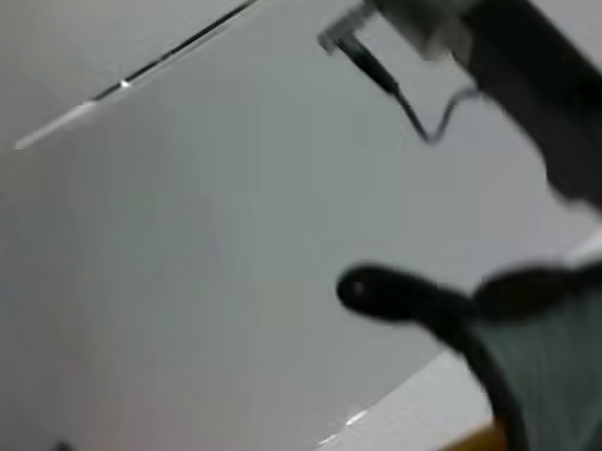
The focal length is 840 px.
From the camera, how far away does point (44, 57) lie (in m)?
0.60

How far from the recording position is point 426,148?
80.2 cm

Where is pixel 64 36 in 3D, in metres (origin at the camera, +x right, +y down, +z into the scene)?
(-0.172, -0.137, 0.612)

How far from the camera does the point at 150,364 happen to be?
0.69 metres

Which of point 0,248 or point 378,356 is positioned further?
point 378,356

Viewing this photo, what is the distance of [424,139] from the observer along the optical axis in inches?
31.42

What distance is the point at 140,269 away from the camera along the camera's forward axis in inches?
26.29

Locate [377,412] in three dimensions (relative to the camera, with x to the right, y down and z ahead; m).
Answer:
(0.075, 0.185, 0.824)

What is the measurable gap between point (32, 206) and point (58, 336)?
0.10m

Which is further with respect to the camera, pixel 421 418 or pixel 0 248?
pixel 421 418

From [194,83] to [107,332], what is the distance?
8.28 inches

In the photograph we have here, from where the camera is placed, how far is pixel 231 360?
730 mm

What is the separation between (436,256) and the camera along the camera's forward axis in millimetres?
835

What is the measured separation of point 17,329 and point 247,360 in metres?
0.20

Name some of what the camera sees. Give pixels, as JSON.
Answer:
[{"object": "towel", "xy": [593, 386]}]

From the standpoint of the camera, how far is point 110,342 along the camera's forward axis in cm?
66.6

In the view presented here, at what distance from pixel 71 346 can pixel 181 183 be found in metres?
0.16
